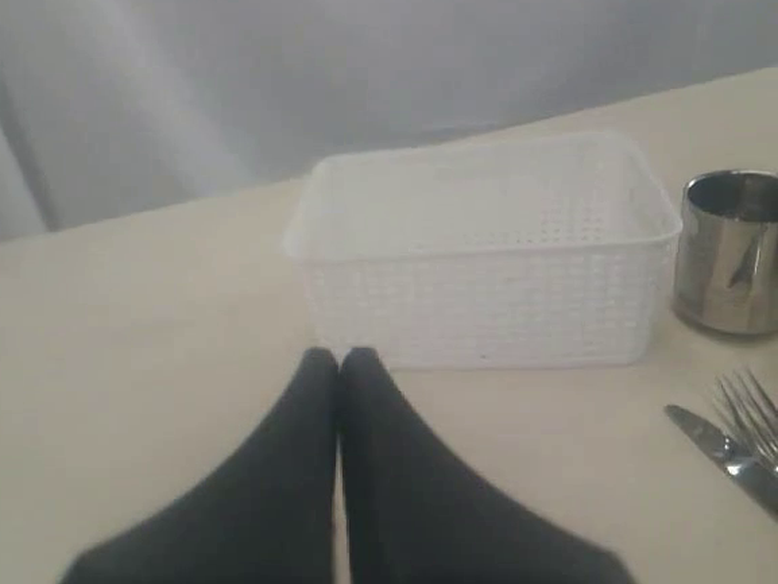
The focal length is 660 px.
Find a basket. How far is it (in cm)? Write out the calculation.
Pixel: (513, 254)
Edge pixels: (296, 261), (672, 245)
Size in the image = √((672 - 296)² + (261 - 245)²) = 376 px
Physical size ≈ 19.3 cm
Distance = focal length · physical size / size in the image = 660 · 19.3 / 376 = 33.9 cm
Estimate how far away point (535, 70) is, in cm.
86.1
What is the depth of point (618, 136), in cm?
43.7
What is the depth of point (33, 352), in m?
0.486
